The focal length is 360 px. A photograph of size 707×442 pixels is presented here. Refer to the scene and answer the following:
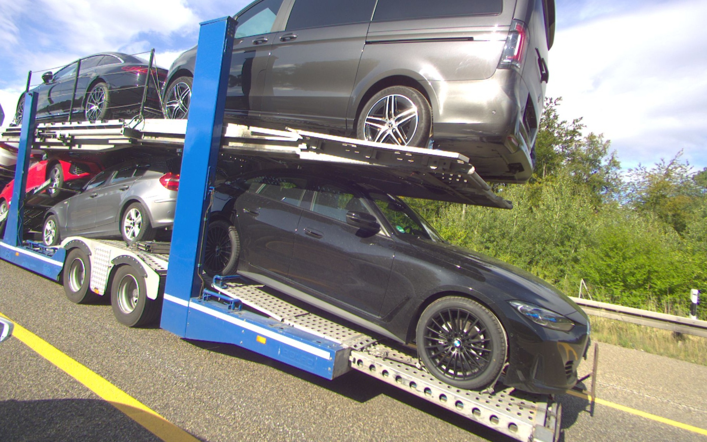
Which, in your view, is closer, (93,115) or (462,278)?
(462,278)

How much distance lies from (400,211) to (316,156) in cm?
93

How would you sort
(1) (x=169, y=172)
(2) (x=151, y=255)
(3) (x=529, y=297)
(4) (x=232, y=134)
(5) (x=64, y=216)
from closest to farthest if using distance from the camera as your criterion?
(3) (x=529, y=297) → (4) (x=232, y=134) → (2) (x=151, y=255) → (1) (x=169, y=172) → (5) (x=64, y=216)

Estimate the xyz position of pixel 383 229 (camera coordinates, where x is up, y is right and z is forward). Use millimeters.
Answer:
(9, 237, 3057)

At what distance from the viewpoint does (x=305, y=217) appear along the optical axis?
11.8 feet

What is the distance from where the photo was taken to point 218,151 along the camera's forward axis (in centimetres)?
374

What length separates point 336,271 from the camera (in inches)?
128

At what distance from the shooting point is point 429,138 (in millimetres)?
3016

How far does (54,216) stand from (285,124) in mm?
5325

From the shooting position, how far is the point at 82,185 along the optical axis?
6.49 m

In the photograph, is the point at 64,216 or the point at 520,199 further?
the point at 64,216

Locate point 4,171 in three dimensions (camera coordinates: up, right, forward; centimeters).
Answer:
(138, -852, 883)

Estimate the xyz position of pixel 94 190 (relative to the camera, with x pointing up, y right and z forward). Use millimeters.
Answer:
(646, -4324, 6038)

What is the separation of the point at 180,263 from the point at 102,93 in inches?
127

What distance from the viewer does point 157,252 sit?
15.1 feet

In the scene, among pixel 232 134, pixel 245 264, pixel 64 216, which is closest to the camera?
pixel 232 134

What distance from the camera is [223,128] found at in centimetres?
374

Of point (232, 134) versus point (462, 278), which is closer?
point (462, 278)

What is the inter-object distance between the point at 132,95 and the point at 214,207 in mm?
2821

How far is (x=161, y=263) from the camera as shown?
14.4ft

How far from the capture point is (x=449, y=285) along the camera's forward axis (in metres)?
2.79

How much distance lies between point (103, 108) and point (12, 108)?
563 centimetres

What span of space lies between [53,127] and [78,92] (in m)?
0.98
